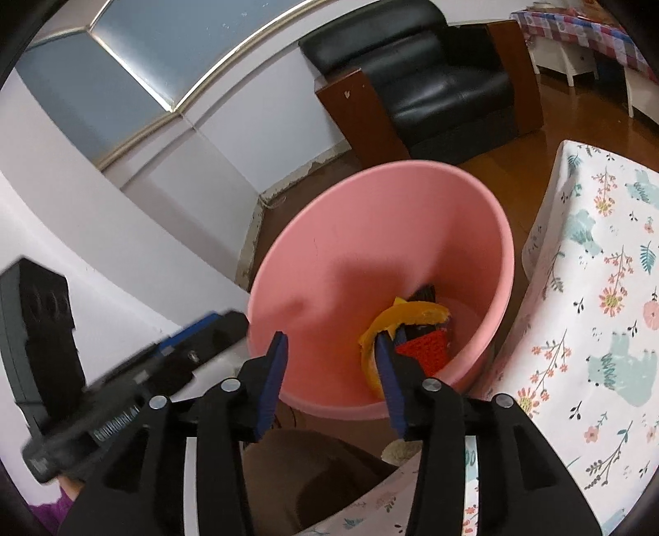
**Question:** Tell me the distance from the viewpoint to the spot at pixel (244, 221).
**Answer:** About 153.6 cm.

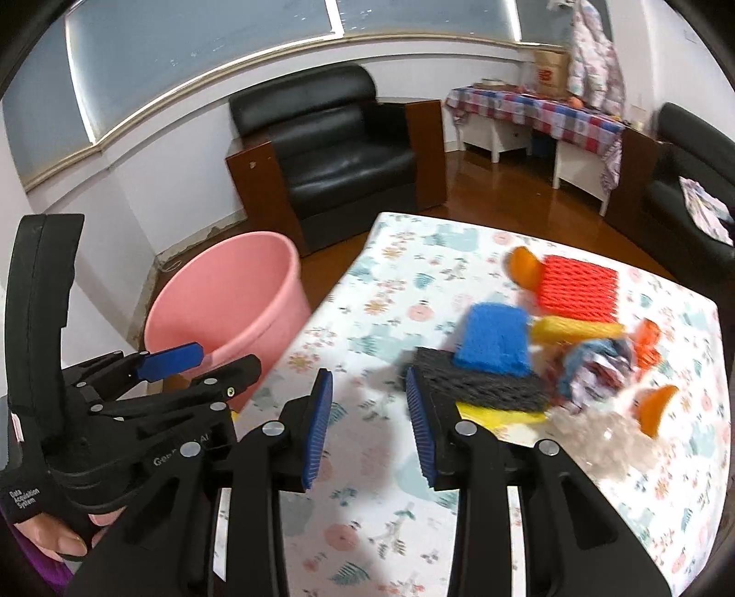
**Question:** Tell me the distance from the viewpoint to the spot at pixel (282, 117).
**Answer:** About 118.5 cm.

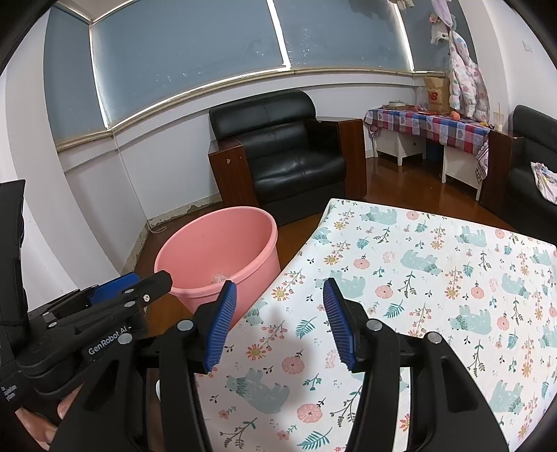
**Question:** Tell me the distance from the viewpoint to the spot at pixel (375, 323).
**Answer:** About 7.5 cm.

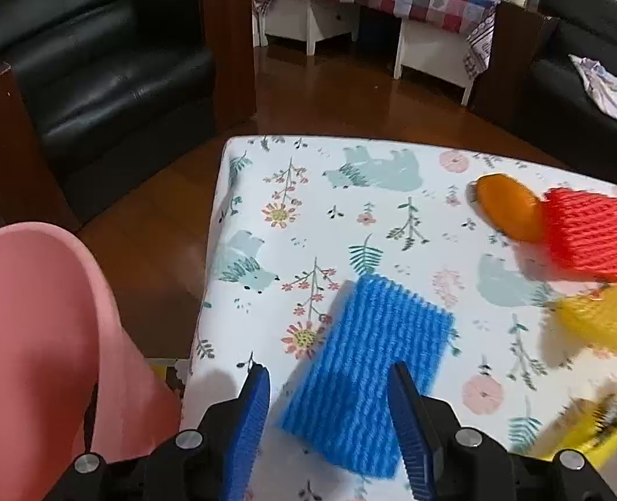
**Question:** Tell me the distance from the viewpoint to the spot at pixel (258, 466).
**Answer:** About 12.7 cm.

